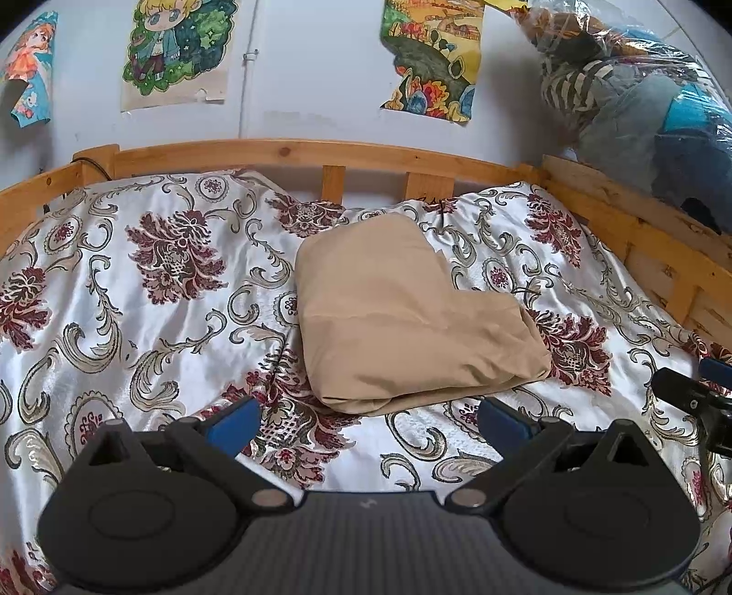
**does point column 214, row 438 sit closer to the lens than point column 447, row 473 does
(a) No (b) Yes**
(b)

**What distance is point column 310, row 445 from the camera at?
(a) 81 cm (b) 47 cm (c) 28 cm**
(c)

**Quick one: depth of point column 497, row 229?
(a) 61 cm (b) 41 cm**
(a)

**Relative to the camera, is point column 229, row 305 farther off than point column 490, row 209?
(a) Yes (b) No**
(b)

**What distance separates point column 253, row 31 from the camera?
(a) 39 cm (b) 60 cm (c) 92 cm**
(b)

